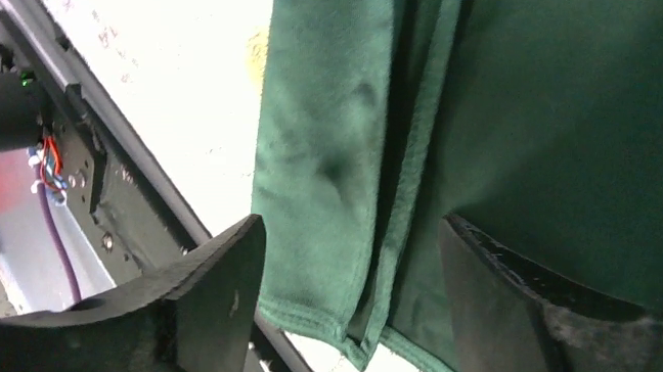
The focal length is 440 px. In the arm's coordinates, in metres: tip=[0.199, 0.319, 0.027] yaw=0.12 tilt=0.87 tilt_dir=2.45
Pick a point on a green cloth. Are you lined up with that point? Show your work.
Green cloth: pixel (525, 75)
Where the gripper would land if lowered straight down: (374, 212)
Error right in the picture ≈ 0.045 m
Error up in the picture ≈ 0.050 m
Picture right, in the arm's axes = (cos(yaw), sin(yaw)) = (cos(0.12), sin(0.12)) = (0.993, 0.120)
Picture up, in the arm's axes = (-sin(yaw), cos(yaw)) = (-0.120, 0.993)
Move = error right · picture right + error up · picture up = 0.045 · (0.993, 0.120) + 0.050 · (-0.120, 0.993) = (0.039, 0.055) m
Target = tip + move = (0.199, 0.319) + (0.039, 0.055) = (0.238, 0.374) m
Length of the move = √(0.039² + 0.055²) = 0.067 m
Lined up (within 0.02 m)? 0.067 ≥ 0.02, so no
